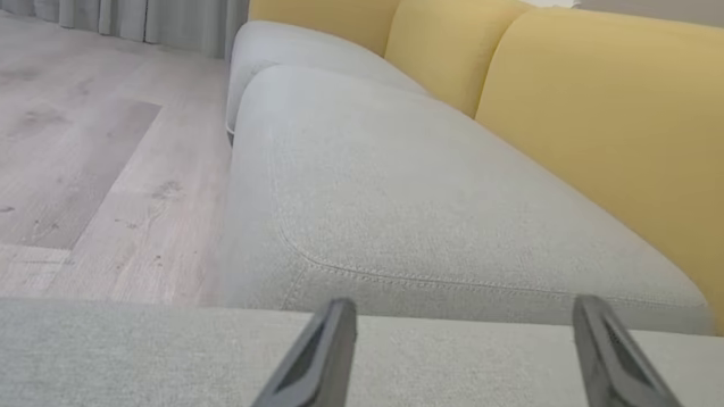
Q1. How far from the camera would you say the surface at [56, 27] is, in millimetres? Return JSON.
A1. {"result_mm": 3161}

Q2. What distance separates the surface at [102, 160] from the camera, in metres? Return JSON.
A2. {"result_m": 1.543}

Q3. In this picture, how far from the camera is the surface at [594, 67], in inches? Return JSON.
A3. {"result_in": 42.3}

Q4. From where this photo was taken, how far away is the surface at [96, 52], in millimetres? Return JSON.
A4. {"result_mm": 2782}

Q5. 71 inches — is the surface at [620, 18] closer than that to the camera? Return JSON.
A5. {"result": true}

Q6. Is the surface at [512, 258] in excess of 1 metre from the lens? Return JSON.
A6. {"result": false}

